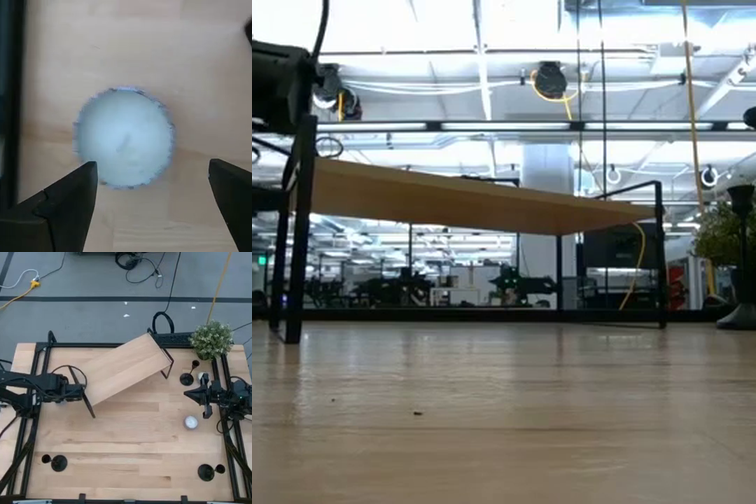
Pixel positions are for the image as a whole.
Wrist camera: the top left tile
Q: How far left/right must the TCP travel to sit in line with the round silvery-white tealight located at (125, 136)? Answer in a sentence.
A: The lateral move that lines the hand up with the round silvery-white tealight located at (125, 136) is 13mm left.
